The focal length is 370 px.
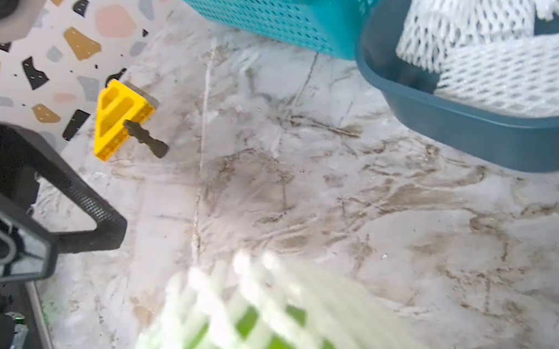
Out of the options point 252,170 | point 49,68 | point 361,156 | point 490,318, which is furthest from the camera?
point 49,68

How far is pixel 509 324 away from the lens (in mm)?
192

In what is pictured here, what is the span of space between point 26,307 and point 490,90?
0.496 metres

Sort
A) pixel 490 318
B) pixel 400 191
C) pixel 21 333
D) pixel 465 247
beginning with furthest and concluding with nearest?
pixel 21 333
pixel 400 191
pixel 465 247
pixel 490 318

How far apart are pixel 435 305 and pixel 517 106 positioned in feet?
0.385

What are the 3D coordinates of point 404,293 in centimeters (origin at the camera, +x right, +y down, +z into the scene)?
(7.9, 7.0, 22.6)

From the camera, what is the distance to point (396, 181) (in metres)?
0.267

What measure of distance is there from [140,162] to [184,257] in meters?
0.161

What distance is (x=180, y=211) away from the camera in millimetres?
373

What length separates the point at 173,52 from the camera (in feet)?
1.781

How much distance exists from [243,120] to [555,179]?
0.889 feet

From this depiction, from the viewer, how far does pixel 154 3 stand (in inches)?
26.10

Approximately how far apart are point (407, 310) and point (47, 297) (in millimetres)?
402

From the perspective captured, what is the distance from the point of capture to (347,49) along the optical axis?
32.9 centimetres

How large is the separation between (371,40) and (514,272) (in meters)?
0.166

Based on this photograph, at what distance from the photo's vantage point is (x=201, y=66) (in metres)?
0.486

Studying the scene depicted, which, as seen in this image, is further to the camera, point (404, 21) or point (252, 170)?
point (252, 170)

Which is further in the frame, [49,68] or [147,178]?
[49,68]

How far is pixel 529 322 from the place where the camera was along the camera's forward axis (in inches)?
7.40

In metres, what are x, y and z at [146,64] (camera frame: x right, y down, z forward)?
(-0.197, -0.151, 0.567)

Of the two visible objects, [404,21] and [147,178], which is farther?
[147,178]

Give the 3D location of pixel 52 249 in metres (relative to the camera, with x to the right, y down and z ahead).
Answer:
(-0.084, 0.026, 0.137)

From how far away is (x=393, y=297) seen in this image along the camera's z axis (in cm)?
22.9
